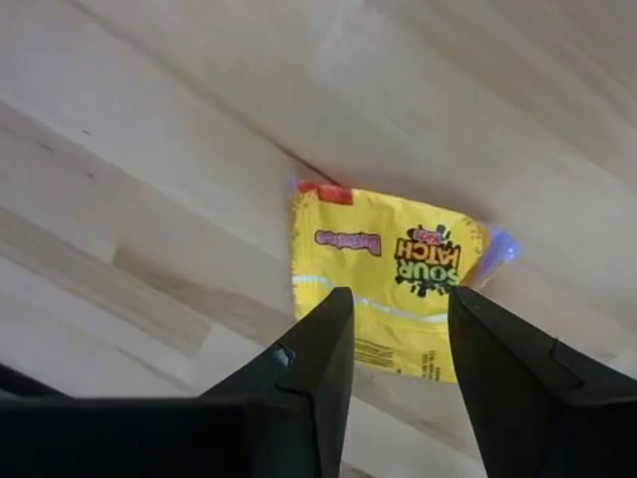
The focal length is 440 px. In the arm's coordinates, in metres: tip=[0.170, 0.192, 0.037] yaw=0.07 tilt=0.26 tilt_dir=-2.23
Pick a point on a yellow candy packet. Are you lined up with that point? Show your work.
Yellow candy packet: at (386, 266)
Spot straight below the gripper: (421, 248)
Error right in the picture ≈ -0.011 m
Error up in the picture ≈ -0.007 m
Picture right, in the arm's axes = (cos(yaw), sin(yaw)) = (cos(0.07), sin(0.07)) = (0.998, 0.070)
Picture up, in the arm's axes = (-sin(yaw), cos(yaw)) = (-0.070, 0.998)
Move = error right · picture right + error up · picture up = -0.011 · (0.998, 0.070) + (-0.007) · (-0.070, 0.998) = (-0.010, -0.008) m
New position = tip + move = (0.170, 0.192) + (-0.010, -0.008) = (0.160, 0.184) m
Length of the move = √((-0.010)² + (-0.008)²) = 0.013 m
Lined up (within 0.02 m)? 0.013 < 0.02, so yes
